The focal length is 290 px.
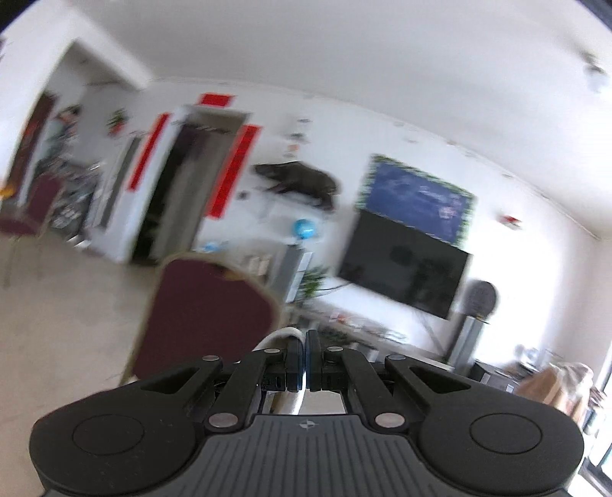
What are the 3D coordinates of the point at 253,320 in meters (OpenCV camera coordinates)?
(-0.136, 0.126, 0.696)

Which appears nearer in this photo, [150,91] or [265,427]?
[265,427]

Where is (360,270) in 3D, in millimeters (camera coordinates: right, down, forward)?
(474, 8, 2558)

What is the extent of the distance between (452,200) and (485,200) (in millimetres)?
392

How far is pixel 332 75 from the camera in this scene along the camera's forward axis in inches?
83.68

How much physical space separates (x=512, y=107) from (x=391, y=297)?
6.541 feet

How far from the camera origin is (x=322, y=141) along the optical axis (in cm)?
258.3

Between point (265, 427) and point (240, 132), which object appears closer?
point (265, 427)

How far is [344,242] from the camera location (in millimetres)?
2588

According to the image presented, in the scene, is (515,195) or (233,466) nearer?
(233,466)

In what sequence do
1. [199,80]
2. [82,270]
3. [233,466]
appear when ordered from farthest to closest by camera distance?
[199,80], [82,270], [233,466]

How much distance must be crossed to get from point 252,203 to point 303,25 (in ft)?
5.644

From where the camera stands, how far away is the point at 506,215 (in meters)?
2.385

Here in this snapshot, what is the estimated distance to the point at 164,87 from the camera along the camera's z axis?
2.644 meters

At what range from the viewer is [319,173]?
7.931ft

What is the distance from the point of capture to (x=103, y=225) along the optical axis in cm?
278.5

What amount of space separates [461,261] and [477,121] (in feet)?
4.318

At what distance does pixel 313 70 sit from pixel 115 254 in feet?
9.522

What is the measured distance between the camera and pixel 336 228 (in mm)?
2590

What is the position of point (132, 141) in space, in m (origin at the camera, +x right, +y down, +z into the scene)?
(-2.124, -1.553, 2.715)

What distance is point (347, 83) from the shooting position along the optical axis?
2.181 m

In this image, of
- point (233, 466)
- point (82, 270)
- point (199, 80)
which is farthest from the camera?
point (199, 80)

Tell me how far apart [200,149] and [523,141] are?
134.50 inches
